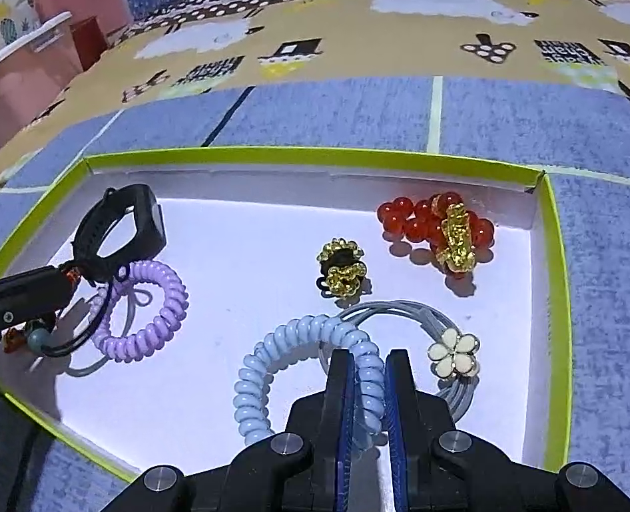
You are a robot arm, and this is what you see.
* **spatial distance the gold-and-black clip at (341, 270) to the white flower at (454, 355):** 5.5 cm
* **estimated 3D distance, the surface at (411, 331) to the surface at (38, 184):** 35.5 cm
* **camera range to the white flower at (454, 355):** 12.1 cm
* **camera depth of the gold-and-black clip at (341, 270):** 15.6 cm
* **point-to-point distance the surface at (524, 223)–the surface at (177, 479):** 16.3 cm
